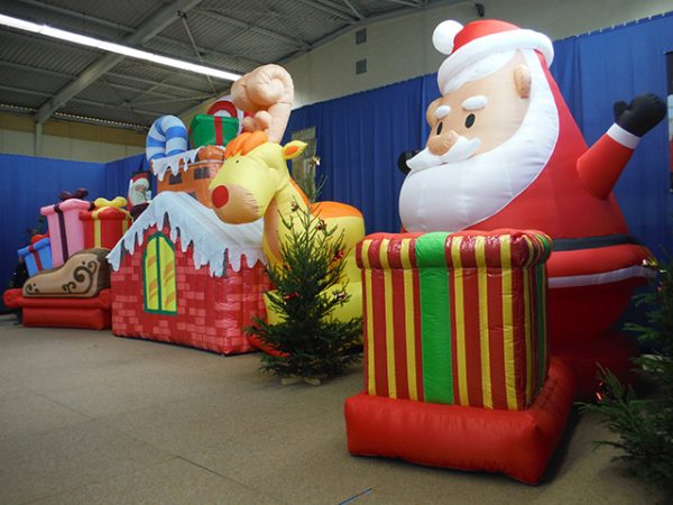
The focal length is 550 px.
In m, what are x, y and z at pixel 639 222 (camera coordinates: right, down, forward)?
(2.10, -0.21, 3.80)

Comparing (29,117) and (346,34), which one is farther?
(29,117)

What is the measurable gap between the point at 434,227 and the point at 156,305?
3.15 metres

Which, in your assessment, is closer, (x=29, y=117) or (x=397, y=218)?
(x=397, y=218)

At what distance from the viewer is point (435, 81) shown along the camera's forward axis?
507 centimetres

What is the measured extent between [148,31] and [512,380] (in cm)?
805

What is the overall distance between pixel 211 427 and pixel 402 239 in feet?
4.45

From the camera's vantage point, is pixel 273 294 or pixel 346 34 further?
pixel 346 34

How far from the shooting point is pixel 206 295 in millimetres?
4504

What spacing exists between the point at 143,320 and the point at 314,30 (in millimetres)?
6187

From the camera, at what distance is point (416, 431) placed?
6.61 ft

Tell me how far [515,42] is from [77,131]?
1287cm

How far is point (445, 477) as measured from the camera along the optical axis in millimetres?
1994

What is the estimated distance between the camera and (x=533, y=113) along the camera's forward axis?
9.11ft

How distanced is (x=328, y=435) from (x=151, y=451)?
0.77m

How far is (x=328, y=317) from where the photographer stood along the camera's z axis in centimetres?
399

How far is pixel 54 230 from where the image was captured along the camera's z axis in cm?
751

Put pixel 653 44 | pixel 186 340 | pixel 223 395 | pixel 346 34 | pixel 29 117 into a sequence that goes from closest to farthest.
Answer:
pixel 223 395 < pixel 653 44 < pixel 186 340 < pixel 346 34 < pixel 29 117

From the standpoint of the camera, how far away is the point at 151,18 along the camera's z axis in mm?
8070

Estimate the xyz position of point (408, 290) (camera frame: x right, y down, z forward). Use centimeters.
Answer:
(28, 15, 212)

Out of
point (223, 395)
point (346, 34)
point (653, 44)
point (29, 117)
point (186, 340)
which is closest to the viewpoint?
point (223, 395)

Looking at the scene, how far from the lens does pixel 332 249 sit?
3.88 metres

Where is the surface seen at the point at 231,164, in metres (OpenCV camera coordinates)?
(-0.74, -0.62, 3.86)
